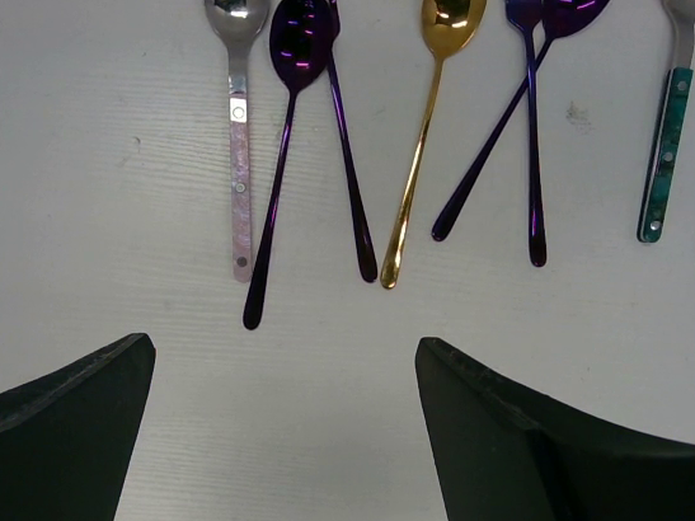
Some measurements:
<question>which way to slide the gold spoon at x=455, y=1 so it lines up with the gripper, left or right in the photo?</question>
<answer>Left.</answer>
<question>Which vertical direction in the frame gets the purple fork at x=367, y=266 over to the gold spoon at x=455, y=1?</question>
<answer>Up.</answer>
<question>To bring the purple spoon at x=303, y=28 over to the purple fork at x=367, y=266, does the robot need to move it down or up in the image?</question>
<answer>Down.</answer>
